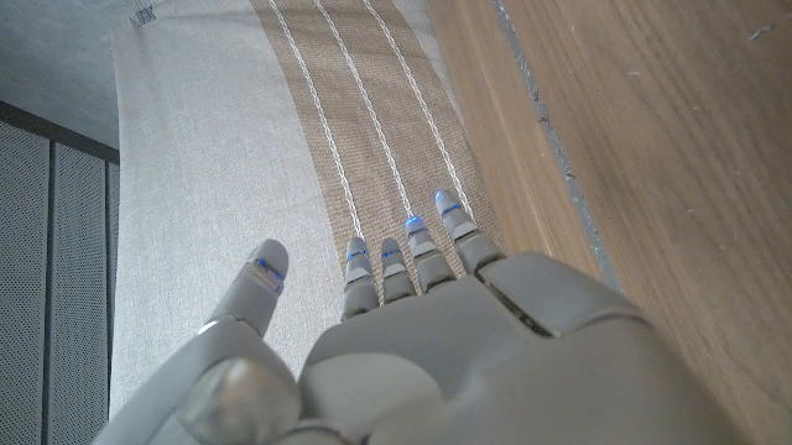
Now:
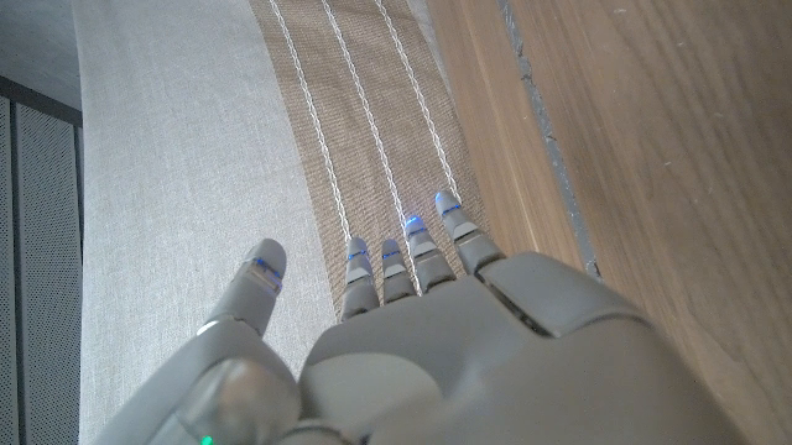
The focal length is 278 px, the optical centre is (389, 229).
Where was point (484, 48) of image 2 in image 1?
[499, 89]
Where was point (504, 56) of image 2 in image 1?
[519, 98]
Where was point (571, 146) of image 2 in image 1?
[591, 185]
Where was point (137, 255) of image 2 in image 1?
[167, 286]
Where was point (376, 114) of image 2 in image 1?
[393, 146]
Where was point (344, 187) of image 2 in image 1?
[363, 217]
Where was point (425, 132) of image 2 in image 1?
[440, 162]
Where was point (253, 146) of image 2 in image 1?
[276, 180]
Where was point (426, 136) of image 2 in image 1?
[441, 166]
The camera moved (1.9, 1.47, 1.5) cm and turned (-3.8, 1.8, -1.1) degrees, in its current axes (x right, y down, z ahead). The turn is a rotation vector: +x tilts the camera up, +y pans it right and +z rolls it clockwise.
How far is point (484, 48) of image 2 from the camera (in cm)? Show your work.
In image 1: (499, 89)
Lens distortion: small, but non-square pixels can throw off triangulation
Depth: about 33.7 cm
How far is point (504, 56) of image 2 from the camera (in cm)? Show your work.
In image 1: (519, 98)
Lens distortion: small, but non-square pixels can throw off triangulation
Depth: about 29.4 cm
